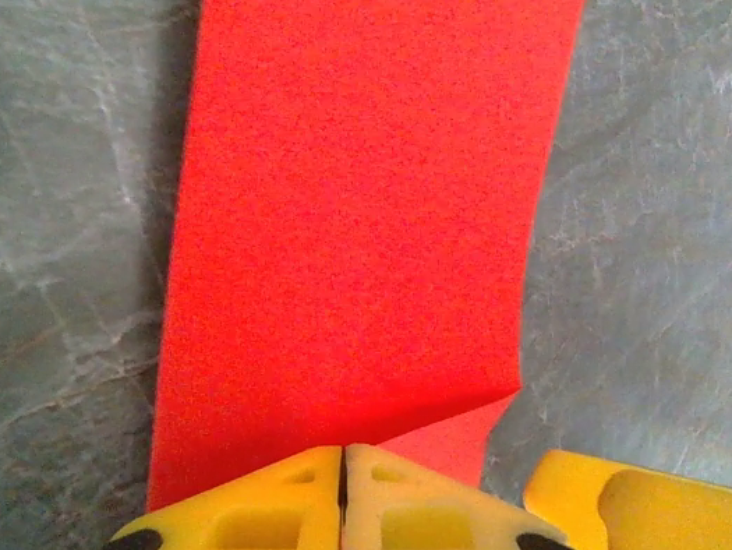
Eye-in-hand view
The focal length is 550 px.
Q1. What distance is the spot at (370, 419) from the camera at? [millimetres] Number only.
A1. 116

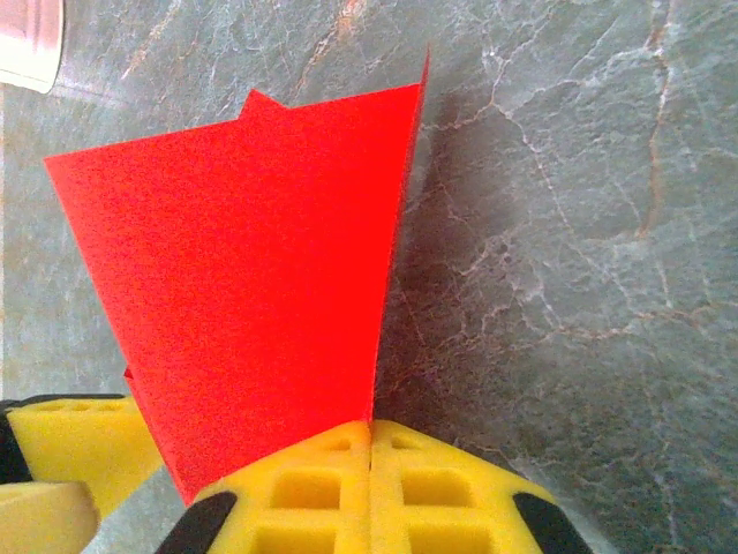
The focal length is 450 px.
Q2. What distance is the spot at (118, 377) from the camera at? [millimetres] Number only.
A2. 258

